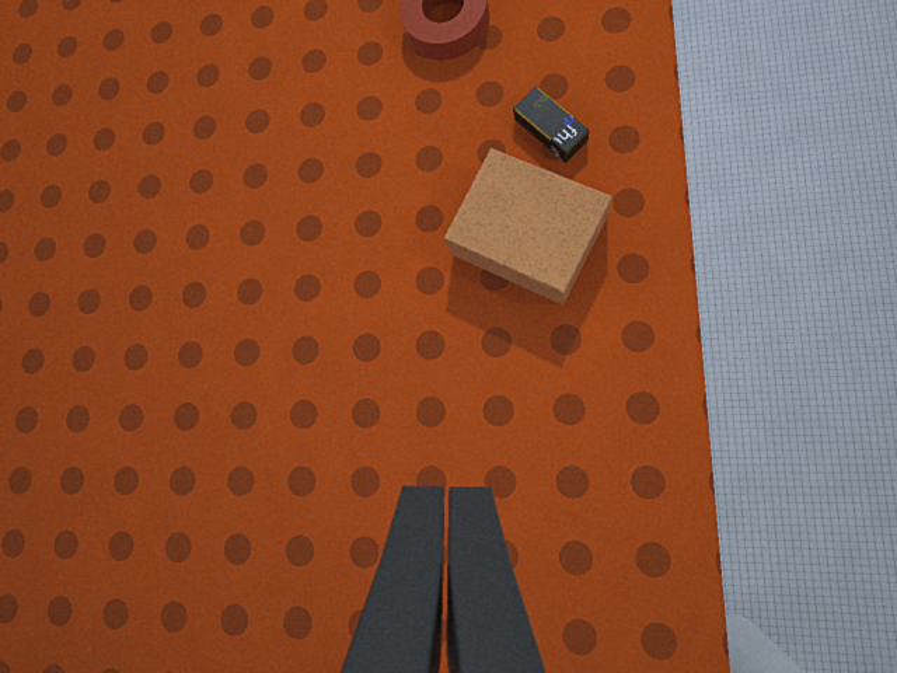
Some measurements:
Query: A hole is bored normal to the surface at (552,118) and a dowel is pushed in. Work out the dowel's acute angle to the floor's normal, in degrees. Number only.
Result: 0
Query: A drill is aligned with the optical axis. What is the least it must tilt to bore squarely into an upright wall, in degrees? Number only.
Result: 76
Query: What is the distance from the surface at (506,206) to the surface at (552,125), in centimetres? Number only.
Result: 7
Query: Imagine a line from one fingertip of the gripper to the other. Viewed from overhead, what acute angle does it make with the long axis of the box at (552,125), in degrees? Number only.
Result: 45
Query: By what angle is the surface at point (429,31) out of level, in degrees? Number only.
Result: 0
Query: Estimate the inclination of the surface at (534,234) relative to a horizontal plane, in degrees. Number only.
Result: 0
